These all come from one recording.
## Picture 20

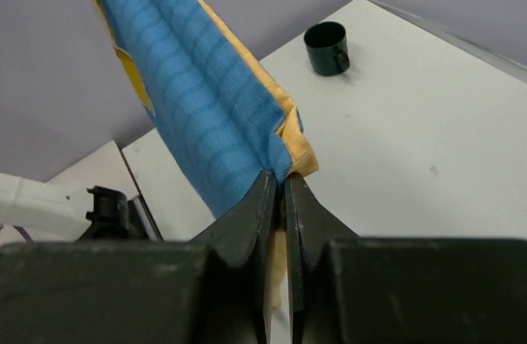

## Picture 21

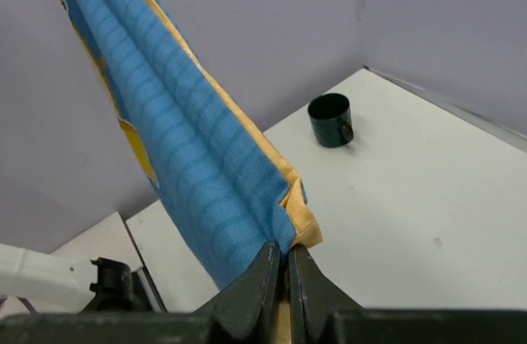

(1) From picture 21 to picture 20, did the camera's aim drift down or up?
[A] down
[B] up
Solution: A
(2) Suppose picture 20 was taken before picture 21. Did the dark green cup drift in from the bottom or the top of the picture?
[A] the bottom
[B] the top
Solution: B
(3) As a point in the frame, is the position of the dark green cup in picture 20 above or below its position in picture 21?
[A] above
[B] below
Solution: A
